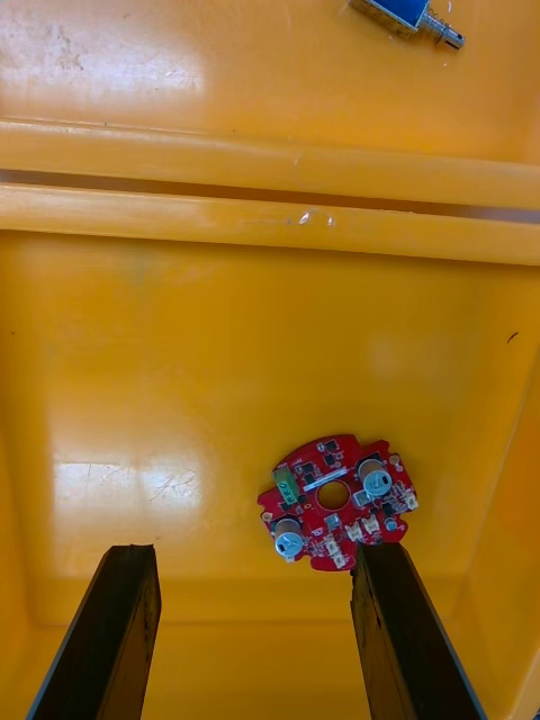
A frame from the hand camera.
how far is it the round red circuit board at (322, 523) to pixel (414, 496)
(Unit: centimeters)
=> 5.7 centimeters
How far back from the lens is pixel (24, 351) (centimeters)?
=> 22.7 centimeters
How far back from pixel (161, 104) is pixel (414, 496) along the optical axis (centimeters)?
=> 6.7 centimeters
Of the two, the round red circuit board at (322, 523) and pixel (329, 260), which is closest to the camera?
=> Pixel (329, 260)
